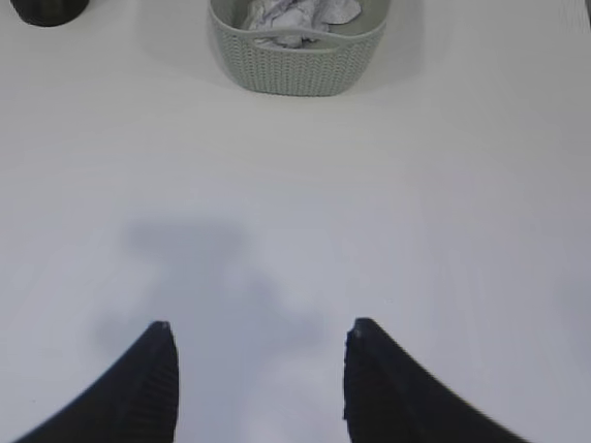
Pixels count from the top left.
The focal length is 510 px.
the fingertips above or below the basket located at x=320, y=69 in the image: below
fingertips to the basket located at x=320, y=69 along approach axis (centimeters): 35
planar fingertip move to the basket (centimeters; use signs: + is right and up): +6, +2
